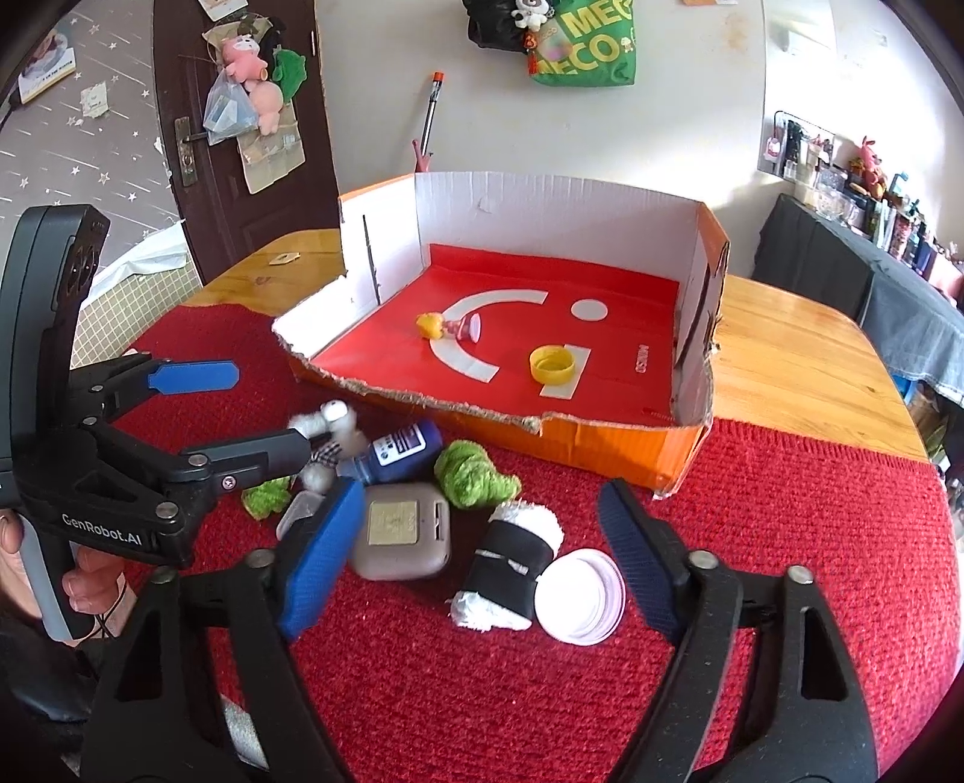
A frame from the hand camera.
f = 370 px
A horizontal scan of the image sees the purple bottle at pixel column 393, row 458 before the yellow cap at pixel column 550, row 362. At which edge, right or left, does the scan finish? right
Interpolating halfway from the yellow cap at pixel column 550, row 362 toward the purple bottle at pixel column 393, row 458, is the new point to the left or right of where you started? left
